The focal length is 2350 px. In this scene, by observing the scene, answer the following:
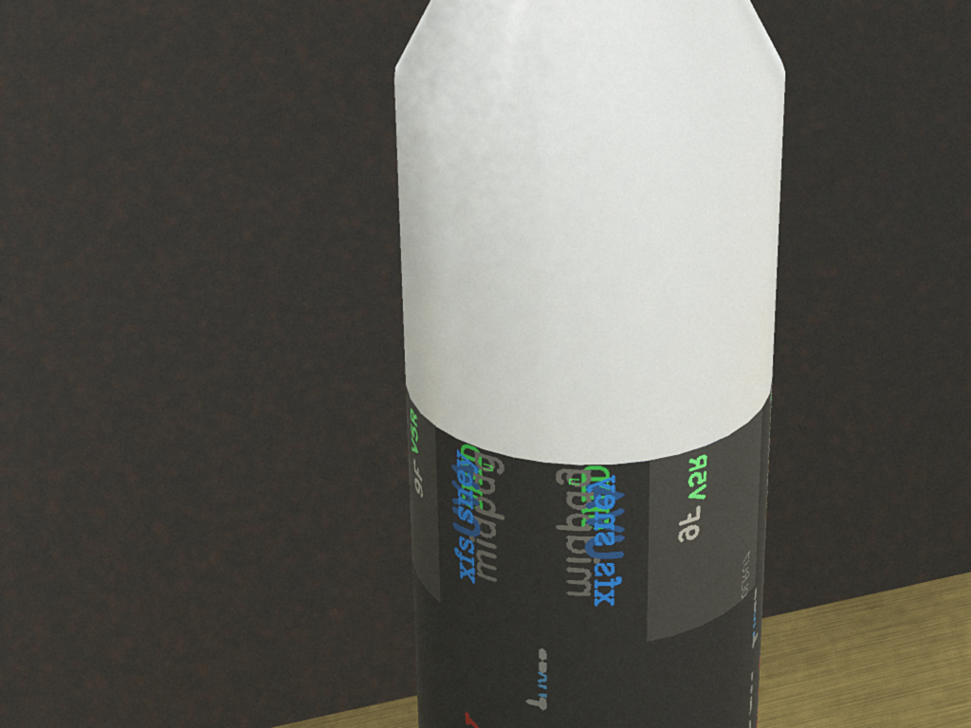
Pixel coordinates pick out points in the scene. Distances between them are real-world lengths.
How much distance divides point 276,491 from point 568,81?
599 mm

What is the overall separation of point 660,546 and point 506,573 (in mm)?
36

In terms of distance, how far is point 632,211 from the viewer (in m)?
0.50

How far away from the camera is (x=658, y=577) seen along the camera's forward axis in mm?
545

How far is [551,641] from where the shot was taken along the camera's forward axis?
552 mm

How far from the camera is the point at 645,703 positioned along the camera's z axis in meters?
0.56

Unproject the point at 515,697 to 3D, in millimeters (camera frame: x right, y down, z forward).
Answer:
(7, 80, 563)

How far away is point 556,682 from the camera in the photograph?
1.827 ft

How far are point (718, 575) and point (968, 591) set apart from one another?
231mm

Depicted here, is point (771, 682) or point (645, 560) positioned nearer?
point (645, 560)

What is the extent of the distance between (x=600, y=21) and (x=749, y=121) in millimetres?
41

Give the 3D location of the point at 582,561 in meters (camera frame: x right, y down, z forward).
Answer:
(0.022, 0.045, 0.540)

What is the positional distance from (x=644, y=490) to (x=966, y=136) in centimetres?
62.8

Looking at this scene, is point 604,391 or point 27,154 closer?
point 604,391

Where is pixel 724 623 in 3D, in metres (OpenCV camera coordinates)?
(0.057, 0.062, 0.564)

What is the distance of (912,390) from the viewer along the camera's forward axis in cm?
117.1

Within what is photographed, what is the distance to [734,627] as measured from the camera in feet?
1.86

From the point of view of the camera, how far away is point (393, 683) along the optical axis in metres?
1.14

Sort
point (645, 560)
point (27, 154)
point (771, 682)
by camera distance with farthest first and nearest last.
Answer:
point (27, 154) → point (771, 682) → point (645, 560)

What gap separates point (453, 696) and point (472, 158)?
145 mm

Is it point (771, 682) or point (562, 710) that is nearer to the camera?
point (562, 710)

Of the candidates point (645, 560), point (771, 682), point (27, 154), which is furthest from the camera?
point (27, 154)

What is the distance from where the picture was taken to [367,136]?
100.9cm
